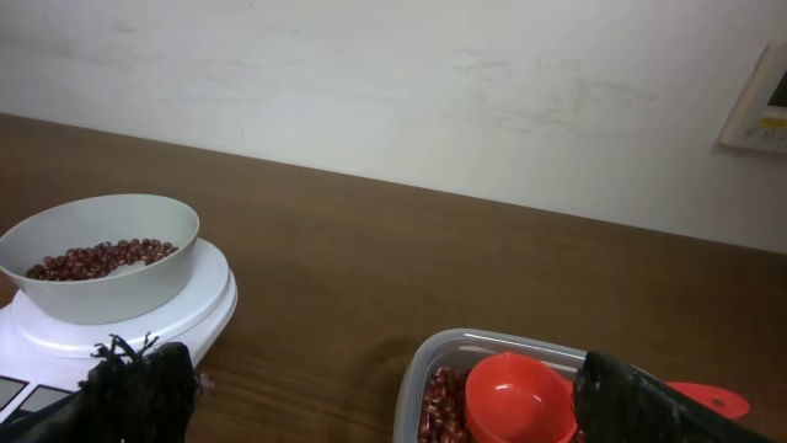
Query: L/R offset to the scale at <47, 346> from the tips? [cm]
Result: left: 22.3
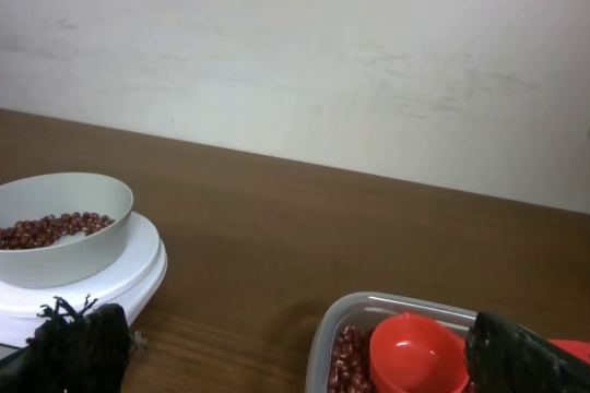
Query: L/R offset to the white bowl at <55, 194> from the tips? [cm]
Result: left: 23.5
